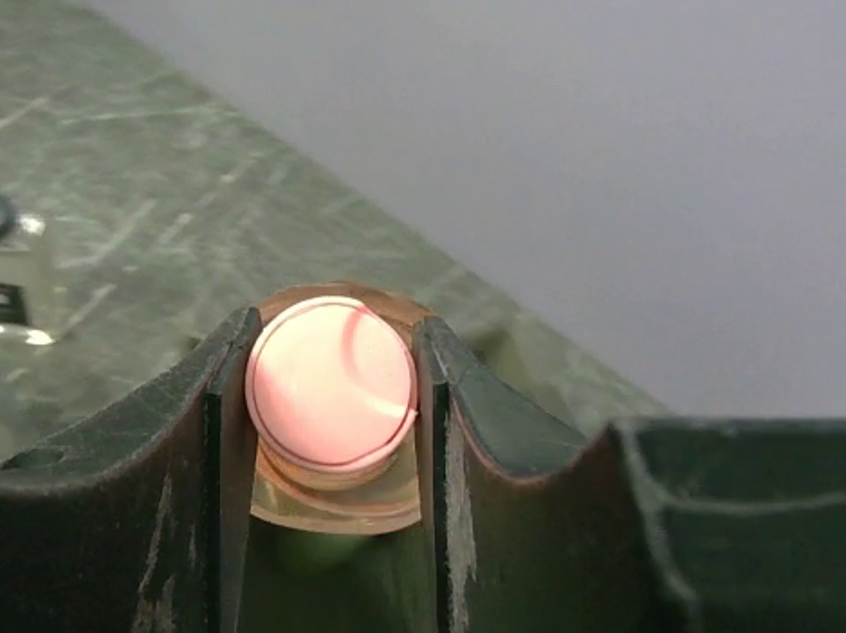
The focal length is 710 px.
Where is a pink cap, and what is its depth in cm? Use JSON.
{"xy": [331, 379], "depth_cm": 11.9}
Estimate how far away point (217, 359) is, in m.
0.113
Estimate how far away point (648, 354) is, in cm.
76.3
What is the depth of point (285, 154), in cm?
85.2
